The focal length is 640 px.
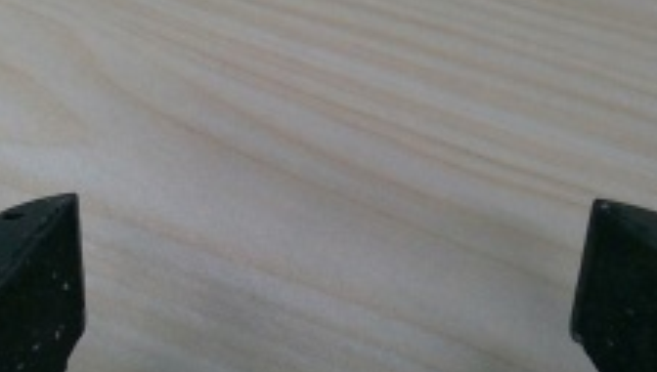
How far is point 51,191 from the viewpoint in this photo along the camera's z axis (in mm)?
128

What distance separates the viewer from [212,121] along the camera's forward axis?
141 millimetres

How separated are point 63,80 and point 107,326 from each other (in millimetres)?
62

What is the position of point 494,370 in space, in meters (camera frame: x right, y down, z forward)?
(0.029, 0.033, 0.118)

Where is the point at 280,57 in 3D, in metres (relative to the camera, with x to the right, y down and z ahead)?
(-0.012, -0.031, 0.154)

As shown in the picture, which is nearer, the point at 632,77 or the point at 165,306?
the point at 165,306

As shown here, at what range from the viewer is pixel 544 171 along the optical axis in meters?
0.14

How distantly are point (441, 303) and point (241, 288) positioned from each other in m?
0.04

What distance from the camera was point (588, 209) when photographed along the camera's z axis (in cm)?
13.9

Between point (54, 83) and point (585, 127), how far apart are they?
0.12 meters

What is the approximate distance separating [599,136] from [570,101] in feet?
0.04

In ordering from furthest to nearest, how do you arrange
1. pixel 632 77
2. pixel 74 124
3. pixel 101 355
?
1. pixel 632 77
2. pixel 74 124
3. pixel 101 355

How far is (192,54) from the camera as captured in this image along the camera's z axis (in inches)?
5.97

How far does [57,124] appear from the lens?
0.449ft

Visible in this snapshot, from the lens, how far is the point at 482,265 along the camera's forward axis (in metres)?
0.13

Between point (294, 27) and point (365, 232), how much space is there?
0.06 m

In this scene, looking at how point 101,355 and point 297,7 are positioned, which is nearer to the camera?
point 101,355

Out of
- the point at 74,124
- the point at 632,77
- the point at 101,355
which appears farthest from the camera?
the point at 632,77

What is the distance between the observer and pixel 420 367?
4.61 inches

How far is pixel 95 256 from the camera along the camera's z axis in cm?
12.2

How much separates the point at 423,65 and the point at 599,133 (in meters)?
0.04

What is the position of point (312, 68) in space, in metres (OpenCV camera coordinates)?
(-0.004, -0.028, 0.153)
